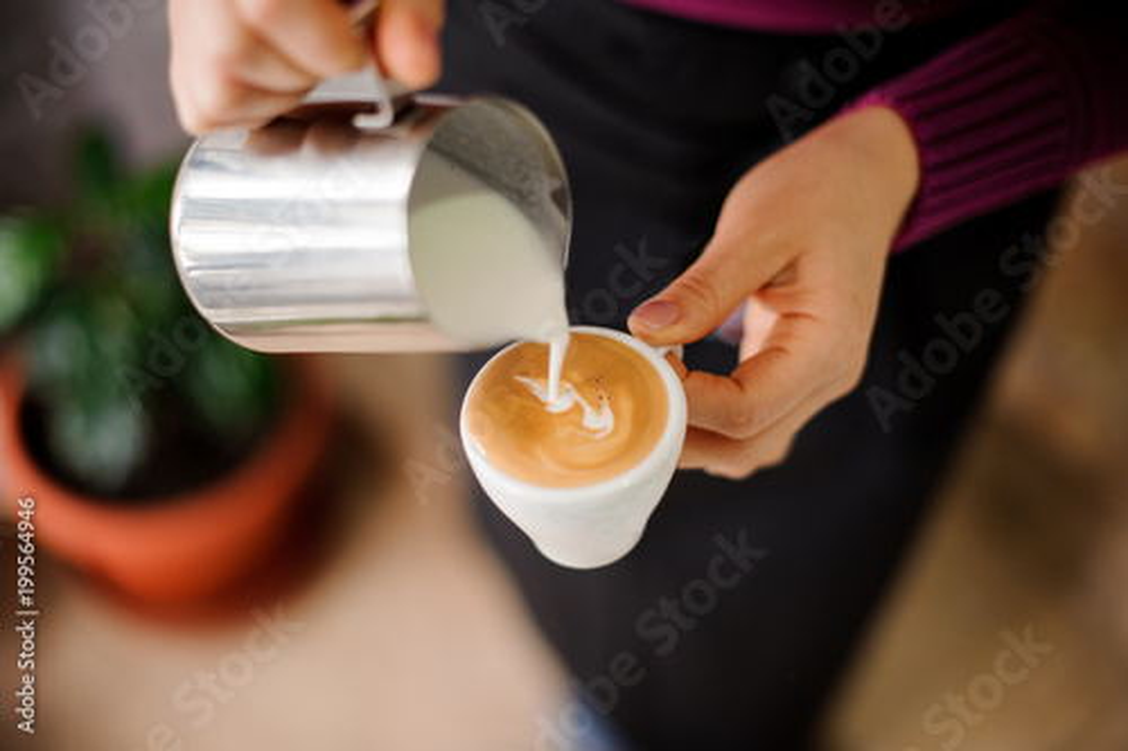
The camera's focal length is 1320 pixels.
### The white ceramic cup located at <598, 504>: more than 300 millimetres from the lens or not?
Yes

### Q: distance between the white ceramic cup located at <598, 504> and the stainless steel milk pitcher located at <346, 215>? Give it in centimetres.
It's about 12.5 centimetres.

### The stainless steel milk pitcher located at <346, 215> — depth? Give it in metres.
0.386 metres, roughly.

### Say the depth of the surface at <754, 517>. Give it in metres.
Approximately 0.618 metres.

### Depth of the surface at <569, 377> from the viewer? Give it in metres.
That's 0.465 metres.

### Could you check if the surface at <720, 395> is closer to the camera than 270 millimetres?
No

